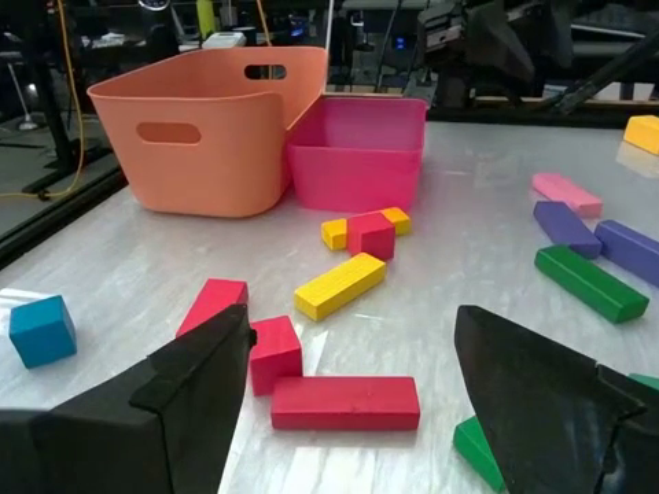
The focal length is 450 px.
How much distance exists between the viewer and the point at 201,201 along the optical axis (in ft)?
1.360

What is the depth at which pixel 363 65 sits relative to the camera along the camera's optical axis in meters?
1.132

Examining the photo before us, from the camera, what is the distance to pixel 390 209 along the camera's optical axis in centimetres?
40.7

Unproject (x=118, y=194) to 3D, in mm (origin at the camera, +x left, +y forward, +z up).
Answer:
(239, 489, 60)

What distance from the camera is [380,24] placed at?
0.994 m

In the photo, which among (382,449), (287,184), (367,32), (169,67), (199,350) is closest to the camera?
(199,350)

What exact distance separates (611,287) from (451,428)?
0.530 feet

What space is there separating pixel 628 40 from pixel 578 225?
26.35 inches

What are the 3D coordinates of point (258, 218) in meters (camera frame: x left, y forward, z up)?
(0.070, 0.432, 0.027)

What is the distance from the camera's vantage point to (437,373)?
0.878 feet

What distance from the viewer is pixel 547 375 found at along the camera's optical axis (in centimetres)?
7.2

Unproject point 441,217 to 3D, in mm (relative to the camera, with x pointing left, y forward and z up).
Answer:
(-105, 429, 28)

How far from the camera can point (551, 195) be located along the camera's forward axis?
1.485ft

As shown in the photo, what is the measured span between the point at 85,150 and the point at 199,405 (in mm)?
3530

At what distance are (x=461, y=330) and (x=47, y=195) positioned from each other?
2964 mm

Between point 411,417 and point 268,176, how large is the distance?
25.6 cm

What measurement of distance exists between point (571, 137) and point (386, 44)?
0.549 m

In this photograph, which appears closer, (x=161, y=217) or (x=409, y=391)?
(x=409, y=391)

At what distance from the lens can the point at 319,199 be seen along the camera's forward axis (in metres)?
0.437

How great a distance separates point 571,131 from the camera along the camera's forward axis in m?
0.631

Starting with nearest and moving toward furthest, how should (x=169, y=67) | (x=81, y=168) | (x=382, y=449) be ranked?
(x=382, y=449)
(x=169, y=67)
(x=81, y=168)

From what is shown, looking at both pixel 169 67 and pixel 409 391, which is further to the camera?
pixel 169 67

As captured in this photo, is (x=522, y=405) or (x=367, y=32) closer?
(x=522, y=405)
